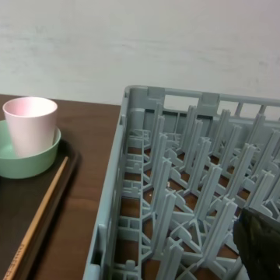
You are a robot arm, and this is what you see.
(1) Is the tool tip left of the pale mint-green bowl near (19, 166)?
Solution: No.
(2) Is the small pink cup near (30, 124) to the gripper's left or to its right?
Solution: left
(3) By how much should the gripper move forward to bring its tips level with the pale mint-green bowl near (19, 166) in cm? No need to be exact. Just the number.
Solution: 22
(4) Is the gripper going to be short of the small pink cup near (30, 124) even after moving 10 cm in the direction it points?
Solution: Yes.
